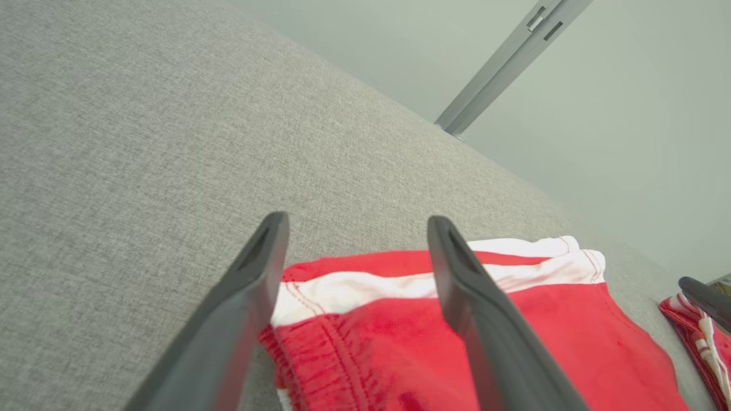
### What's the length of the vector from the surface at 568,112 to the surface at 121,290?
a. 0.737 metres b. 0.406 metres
a

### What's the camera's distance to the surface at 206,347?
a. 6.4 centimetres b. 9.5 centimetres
a

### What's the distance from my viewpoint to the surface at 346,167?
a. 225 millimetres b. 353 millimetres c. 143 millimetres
a

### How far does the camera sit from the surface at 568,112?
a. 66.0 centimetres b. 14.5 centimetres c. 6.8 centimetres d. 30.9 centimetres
a

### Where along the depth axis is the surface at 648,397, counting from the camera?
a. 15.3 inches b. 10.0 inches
b

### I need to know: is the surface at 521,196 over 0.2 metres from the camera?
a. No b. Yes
b

